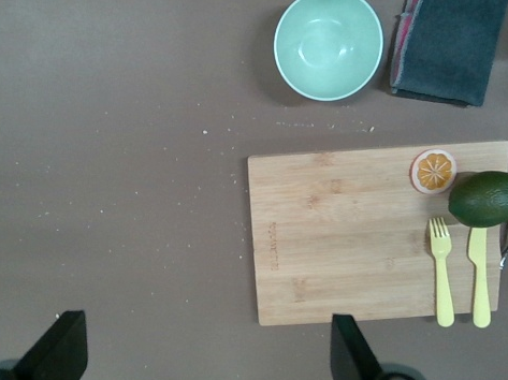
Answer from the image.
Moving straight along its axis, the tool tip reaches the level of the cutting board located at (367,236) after 37.3 cm.
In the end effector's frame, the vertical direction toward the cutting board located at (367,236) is down.
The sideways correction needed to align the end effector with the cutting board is 18.2 cm right.
